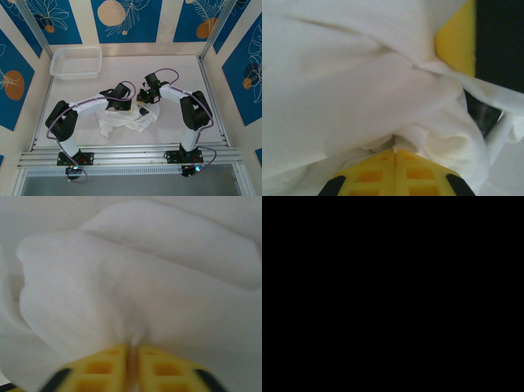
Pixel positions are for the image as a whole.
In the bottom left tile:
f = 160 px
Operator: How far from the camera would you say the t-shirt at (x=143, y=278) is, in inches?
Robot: Depth: 3.9 inches.
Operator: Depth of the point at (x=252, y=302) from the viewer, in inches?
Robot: About 3.5 inches.
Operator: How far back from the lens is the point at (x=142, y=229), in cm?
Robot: Looks like 11.3 centimeters.
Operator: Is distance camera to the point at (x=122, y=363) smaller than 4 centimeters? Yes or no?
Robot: No
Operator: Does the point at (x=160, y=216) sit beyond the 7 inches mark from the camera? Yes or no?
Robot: No
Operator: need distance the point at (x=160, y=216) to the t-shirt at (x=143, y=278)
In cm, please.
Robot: Approximately 4.4 centimeters.
